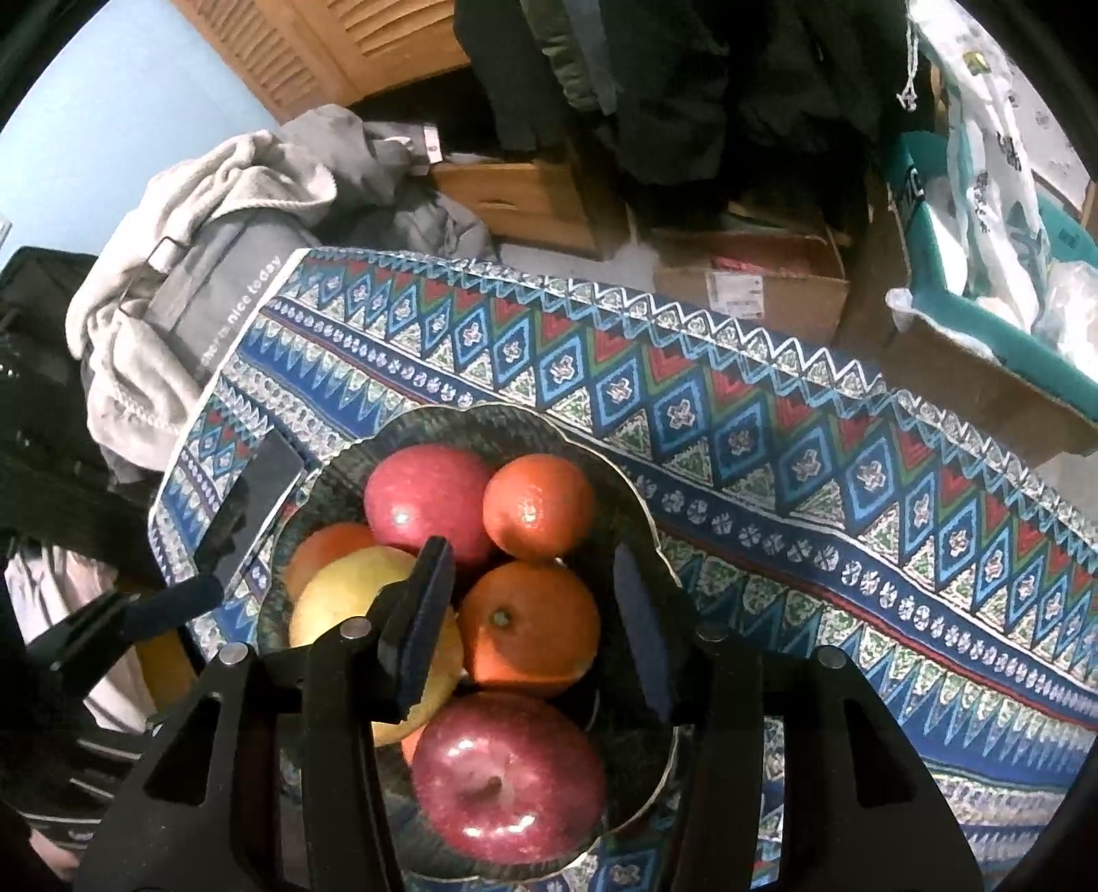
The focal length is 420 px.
- 0.02 m of clearance, enough for the orange near (539,499)? Answer yes or no.
- no
- Depth reading at the bowl, in meters?
- 0.145 m
- Need depth of the reddish-orange fruit near (337,540) from the camera. (in meters)
- 0.204 m
